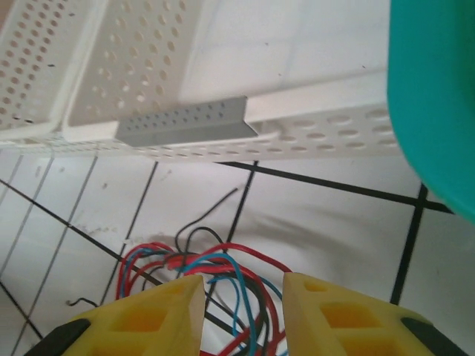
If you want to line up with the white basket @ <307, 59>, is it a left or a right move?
right
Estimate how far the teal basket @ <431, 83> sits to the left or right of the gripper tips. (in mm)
right by 35 mm
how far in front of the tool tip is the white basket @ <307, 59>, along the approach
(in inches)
5.8 in
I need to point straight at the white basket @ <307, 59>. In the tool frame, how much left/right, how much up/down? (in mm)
right by 46 mm, up by 58 mm
